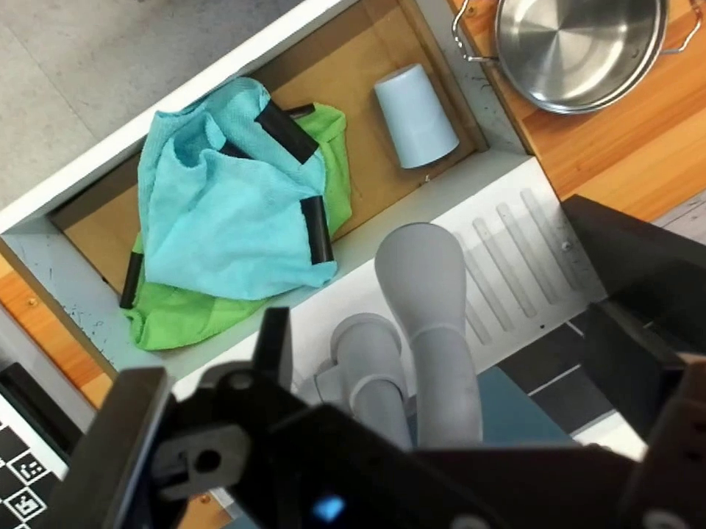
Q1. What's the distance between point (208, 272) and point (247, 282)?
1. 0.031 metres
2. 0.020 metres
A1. 1

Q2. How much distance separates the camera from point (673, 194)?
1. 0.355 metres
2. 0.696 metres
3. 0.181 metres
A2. 1

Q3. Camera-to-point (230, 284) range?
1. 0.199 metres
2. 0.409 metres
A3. 2

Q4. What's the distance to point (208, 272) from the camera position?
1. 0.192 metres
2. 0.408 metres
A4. 2

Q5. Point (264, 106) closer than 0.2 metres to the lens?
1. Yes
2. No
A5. 2

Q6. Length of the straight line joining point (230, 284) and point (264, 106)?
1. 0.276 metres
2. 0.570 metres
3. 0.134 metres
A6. 3

